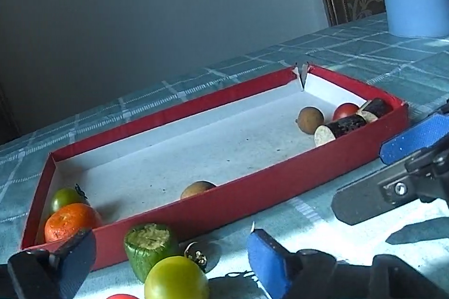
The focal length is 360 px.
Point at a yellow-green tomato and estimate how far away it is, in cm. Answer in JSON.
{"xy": [177, 288], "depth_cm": 16.4}
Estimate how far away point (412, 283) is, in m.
0.07
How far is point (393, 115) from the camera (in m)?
0.24
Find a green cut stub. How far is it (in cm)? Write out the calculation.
Location: (151, 244)
Edge pixels: (129, 262), (169, 227)
Span in the image = √((169 - 129)² + (262 - 227)²) = 53 px
Actual span ≈ 3.3 cm
Distance from the camera = focal length · actual span / span in the image = 360 · 3.3 / 53 = 22.4 cm
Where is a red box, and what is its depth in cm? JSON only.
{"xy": [244, 199], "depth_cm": 23.1}
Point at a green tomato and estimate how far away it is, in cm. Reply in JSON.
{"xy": [66, 200], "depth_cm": 27.5}
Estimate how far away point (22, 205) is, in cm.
36.3
